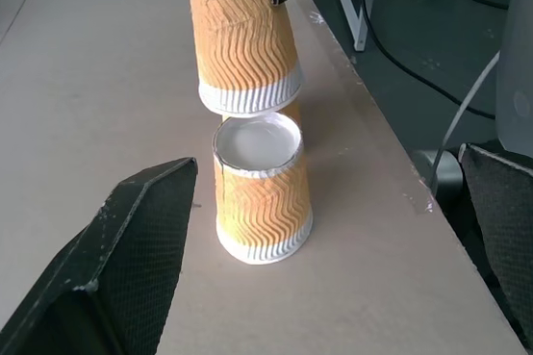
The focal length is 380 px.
From this photo, how wide is the cup seen at x=263, y=217 (inches)? A rough figure will do. Tell me briefly.

Edge to edge, the cup seen at x=263, y=217 spans 2 inches.

What's the biggest dimension of the cup seen at x=263, y=217 (inches)? A rough figure will do. Tell me briefly.

The longest visible dimension of the cup seen at x=263, y=217 is 4 inches.

